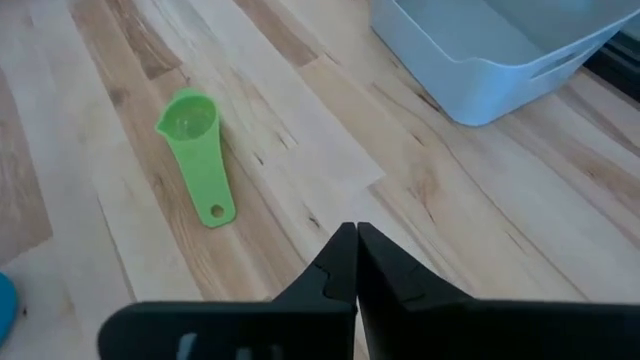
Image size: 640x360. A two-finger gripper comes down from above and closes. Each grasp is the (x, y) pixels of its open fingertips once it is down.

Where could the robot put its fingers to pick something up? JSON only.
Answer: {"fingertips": [[165, 165], [237, 147]]}

